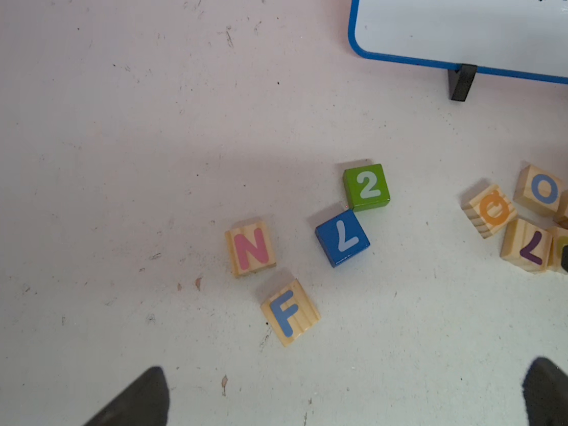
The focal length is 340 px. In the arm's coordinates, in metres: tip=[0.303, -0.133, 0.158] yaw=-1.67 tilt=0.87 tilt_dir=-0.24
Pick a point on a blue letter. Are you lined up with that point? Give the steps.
Blue letter: pixel (281, 314)
Where the gripper would land if it went straight down: (297, 360)
Offset right in the image ≈ -0.012 m
Offset up in the image ≈ 0.026 m
Image right, in the arm's axes = (cos(yaw), sin(yaw)) = (cos(-1.67), sin(-1.67)) = (-0.099, -0.995)
Image up, in the arm's axes = (-sin(yaw), cos(yaw)) = (0.995, -0.099)
Move = offset right × image right + offset up × image up = -0.012 × (-0.099, -0.995) + 0.026 × (0.995, -0.099) = (0.027, 0.009) m
Target = tip + move = (0.303, -0.133) + (0.027, 0.009) = (0.330, -0.124) m
Distance to move = √(0.027² + 0.009²) = 0.028 m
Lined up (within 0.02 m)? 0.028 ≥ 0.02, so no
